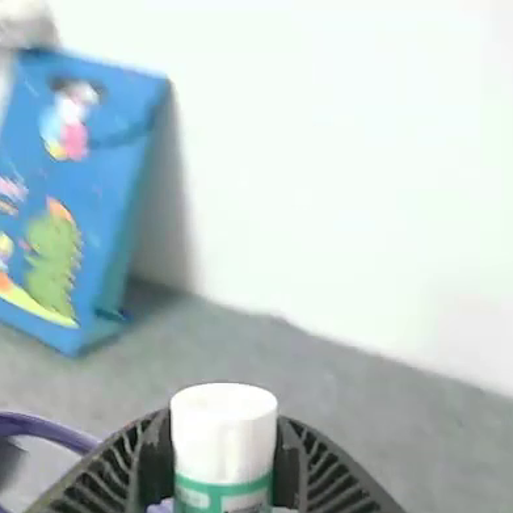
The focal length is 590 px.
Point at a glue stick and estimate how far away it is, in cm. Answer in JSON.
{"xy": [221, 420], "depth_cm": 11.1}
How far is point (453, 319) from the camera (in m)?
0.500
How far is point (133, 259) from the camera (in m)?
0.676
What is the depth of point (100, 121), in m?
0.556
